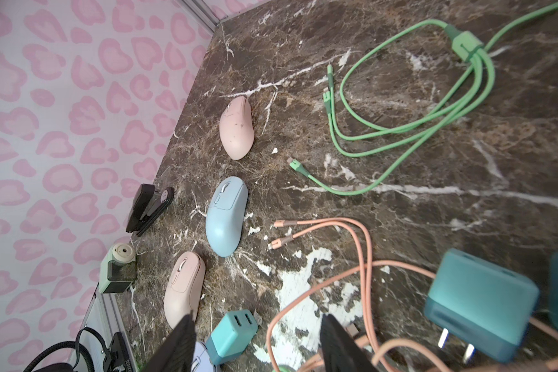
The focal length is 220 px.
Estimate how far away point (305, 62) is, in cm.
32.8
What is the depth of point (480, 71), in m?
0.18
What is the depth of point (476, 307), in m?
0.13
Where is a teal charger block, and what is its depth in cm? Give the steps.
Position in the image: (480, 302)
Opposite edges: (465, 341), (496, 264)
Span in pixels = √((496 − 465)² + (341 − 264)²) = 83 px
Physical span ≈ 4.9 cm
Depth = focal length × physical span ÷ span in pixels = 220 × 4.9 ÷ 83 = 13.0 cm
